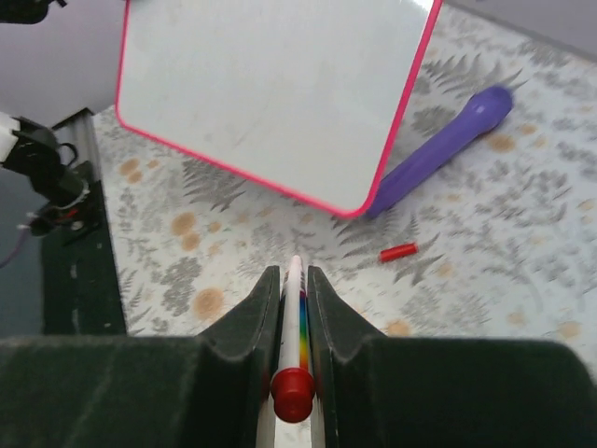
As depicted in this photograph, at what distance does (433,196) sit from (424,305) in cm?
14.0

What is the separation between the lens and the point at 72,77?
787 millimetres

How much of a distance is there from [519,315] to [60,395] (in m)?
0.39

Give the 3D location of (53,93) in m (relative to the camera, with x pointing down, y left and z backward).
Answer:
(-0.294, 0.537, -0.793)

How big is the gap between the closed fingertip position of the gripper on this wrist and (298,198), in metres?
0.21

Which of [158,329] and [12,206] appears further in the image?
[12,206]

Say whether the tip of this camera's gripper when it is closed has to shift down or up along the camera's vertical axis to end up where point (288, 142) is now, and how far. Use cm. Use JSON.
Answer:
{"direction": "up", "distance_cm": 10.0}

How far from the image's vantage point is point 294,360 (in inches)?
3.51

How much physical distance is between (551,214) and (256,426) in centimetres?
42.4

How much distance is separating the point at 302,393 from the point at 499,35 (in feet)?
2.20

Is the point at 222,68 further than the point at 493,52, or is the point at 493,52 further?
the point at 493,52

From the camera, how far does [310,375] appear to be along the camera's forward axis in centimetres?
8.7

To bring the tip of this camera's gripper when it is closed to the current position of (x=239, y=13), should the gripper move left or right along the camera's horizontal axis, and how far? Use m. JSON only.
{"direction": "left", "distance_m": 0.056}

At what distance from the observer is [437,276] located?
0.38 metres

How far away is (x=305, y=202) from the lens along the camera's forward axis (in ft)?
1.14

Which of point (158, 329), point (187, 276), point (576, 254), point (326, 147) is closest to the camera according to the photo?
point (326, 147)

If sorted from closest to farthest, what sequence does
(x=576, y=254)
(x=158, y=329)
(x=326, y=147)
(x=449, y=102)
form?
1. (x=326, y=147)
2. (x=576, y=254)
3. (x=158, y=329)
4. (x=449, y=102)

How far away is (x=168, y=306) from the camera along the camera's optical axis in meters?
0.46

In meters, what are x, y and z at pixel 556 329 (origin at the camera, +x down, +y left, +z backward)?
(0.091, -0.229, -0.322)

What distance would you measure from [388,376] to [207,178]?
0.57 m

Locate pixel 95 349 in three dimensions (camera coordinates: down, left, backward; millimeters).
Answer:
(11, 19, -34)

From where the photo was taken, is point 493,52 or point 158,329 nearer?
point 158,329

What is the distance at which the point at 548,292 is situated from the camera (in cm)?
34.1

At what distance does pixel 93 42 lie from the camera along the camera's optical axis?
75.9cm

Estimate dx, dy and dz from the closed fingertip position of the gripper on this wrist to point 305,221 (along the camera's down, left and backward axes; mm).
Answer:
(-27, -10, -324)

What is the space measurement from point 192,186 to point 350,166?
0.33 m

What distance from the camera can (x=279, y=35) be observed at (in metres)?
0.33
